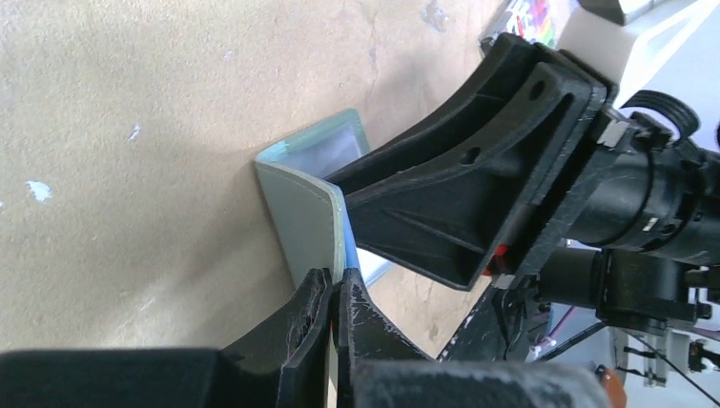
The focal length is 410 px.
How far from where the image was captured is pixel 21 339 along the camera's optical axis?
130 mm

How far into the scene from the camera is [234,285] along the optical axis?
0.616ft

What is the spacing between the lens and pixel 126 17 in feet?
0.491

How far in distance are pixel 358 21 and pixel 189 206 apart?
0.148 m

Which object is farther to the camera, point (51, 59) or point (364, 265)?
point (364, 265)

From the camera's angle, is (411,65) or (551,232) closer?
(551,232)

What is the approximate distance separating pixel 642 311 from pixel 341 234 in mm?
342

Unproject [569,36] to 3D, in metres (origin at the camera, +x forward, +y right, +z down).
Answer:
(0.172, 0.088, -0.070)

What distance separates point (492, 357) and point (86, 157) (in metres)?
0.374

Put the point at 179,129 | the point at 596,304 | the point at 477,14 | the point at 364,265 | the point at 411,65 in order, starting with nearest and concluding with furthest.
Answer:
the point at 179,129
the point at 364,265
the point at 411,65
the point at 477,14
the point at 596,304

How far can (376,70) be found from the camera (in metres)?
0.256

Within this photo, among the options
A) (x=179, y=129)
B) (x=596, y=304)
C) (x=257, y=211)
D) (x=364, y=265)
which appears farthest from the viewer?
(x=596, y=304)

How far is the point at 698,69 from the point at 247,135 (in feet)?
1.956

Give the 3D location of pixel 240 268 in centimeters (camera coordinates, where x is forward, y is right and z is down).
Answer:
(19.0, -5.5, 3.0)

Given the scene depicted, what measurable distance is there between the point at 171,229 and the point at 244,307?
52 millimetres

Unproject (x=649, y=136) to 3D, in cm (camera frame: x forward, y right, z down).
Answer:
(17.7, 12.6, -2.9)

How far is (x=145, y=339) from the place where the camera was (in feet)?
0.522

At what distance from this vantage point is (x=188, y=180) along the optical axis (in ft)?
0.557

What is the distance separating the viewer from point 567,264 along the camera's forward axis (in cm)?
42.1

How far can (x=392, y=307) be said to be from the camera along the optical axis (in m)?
0.280

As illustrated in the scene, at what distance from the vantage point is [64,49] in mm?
136

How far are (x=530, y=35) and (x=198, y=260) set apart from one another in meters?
0.381

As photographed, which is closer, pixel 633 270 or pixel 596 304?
pixel 633 270
